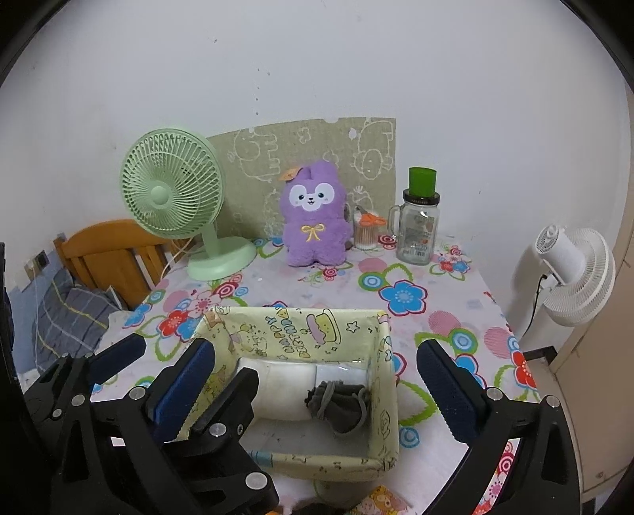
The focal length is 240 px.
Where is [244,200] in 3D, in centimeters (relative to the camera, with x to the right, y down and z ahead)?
(-17.9, -18.0, 58.0)

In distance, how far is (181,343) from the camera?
0.34 m

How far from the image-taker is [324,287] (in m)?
0.43

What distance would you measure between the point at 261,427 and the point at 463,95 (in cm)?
70.6

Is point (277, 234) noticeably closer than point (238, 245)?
No

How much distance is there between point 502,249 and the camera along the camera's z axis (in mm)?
559

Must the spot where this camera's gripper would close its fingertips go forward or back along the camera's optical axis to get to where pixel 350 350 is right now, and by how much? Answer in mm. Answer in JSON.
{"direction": "forward", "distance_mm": 132}

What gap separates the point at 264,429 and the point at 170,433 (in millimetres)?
196

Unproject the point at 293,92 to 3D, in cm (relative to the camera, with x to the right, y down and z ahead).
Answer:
(-4.8, -38.7, 42.2)

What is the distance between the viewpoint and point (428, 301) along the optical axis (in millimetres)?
373

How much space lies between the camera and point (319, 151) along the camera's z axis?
497 mm

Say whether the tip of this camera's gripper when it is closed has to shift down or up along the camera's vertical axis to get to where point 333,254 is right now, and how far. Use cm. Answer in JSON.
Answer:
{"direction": "up", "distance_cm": 7.0}

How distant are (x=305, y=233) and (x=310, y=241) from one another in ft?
0.06

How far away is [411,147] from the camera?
0.46 metres

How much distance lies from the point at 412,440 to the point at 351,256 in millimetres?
379

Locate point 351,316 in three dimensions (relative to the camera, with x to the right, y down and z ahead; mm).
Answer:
(36, 45, 238)

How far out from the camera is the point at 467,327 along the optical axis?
31.5cm

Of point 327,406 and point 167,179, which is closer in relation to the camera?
point 327,406

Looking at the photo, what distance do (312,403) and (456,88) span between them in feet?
2.10

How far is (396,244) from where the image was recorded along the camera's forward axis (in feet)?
1.75

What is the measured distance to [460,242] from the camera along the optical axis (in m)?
0.57

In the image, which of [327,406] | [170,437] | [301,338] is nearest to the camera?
[170,437]

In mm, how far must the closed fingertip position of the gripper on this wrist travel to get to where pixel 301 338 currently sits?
139

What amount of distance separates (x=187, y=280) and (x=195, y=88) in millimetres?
470

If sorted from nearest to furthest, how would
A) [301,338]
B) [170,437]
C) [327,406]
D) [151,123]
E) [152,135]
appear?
[170,437]
[327,406]
[301,338]
[152,135]
[151,123]

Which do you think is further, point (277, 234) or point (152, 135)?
point (277, 234)

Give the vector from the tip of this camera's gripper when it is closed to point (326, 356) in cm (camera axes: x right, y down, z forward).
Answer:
(1.2, 6.2, 14.1)
